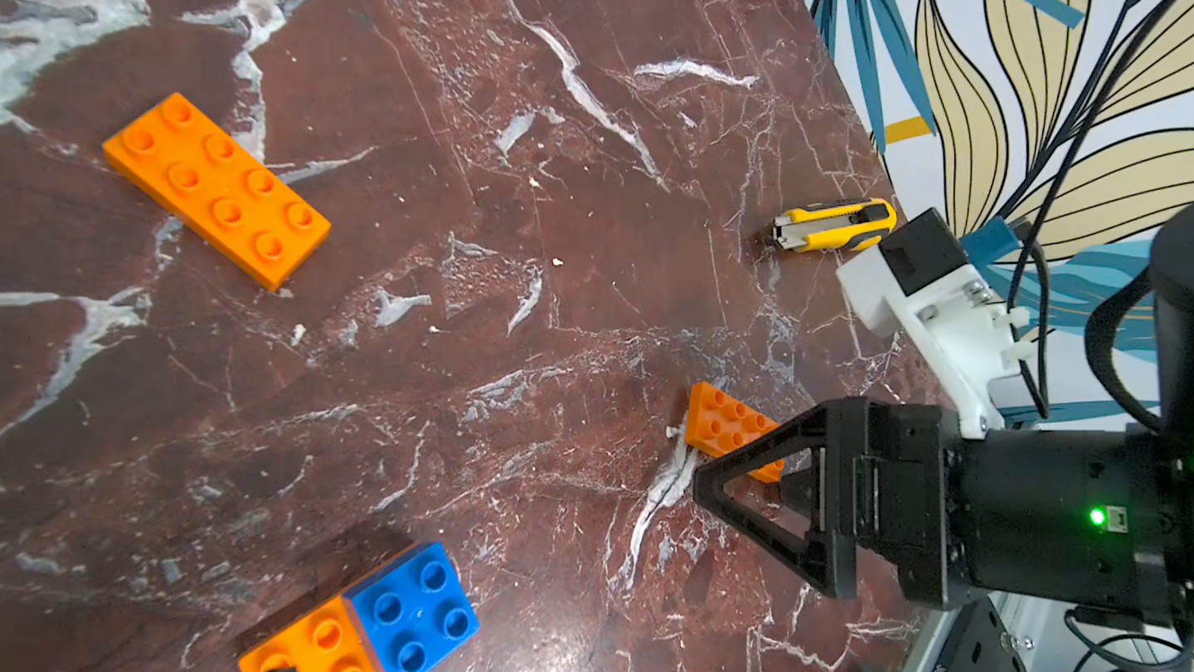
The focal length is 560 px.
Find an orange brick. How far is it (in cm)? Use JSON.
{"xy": [176, 153], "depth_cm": 19.0}
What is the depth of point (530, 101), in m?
0.294
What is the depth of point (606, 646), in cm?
24.5
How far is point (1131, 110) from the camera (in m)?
0.407
